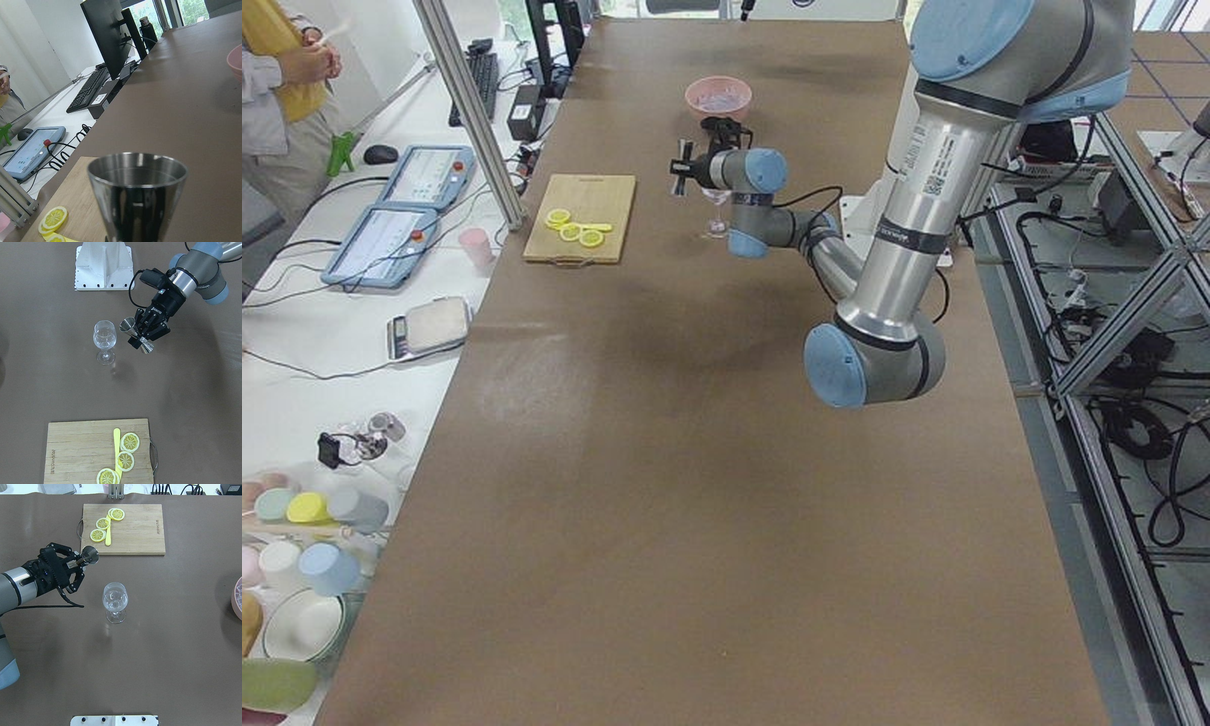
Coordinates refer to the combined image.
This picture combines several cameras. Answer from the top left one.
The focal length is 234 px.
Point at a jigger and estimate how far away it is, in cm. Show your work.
Position in the image: (135, 196)
Opposite edges: (95, 197), (179, 197)
Size in the image = 179 - 95 = 84 px
True size ≈ 6.6 cm
Depth = focal length × true size / size in the image = 234 × 6.6 / 84 = 18.4 cm
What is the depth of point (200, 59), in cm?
88.0
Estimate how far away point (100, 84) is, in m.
1.339
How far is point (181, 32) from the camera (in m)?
1.226
